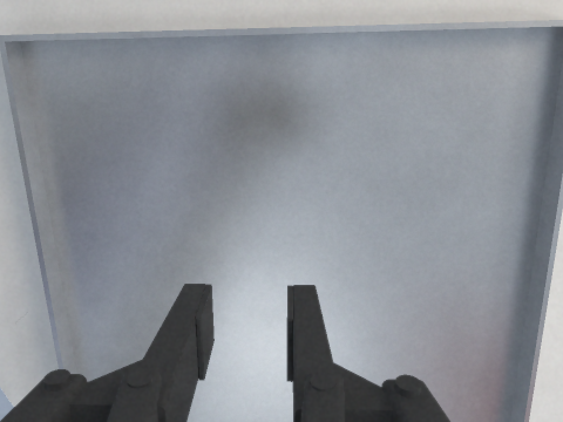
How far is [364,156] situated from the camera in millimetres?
260

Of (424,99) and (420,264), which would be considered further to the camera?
(420,264)

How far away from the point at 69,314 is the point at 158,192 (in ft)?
0.29

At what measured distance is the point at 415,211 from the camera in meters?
0.27

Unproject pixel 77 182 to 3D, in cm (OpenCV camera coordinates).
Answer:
(-10.4, -1.5, 26.2)

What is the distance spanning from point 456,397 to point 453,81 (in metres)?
0.18

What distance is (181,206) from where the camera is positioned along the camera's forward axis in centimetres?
26.7

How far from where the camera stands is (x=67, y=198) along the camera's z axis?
265 millimetres

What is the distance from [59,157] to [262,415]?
0.19 meters

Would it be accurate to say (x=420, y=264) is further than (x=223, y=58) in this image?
Yes

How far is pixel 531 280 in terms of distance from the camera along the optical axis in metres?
0.28

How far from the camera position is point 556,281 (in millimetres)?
288

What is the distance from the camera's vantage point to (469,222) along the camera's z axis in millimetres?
272

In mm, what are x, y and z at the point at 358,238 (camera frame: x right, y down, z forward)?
(41, 15, 274)

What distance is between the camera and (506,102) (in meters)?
0.25

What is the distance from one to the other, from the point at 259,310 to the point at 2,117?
0.17m

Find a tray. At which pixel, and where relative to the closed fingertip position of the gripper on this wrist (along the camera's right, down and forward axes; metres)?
[304, 195], offset (0.020, -0.036, 0.128)
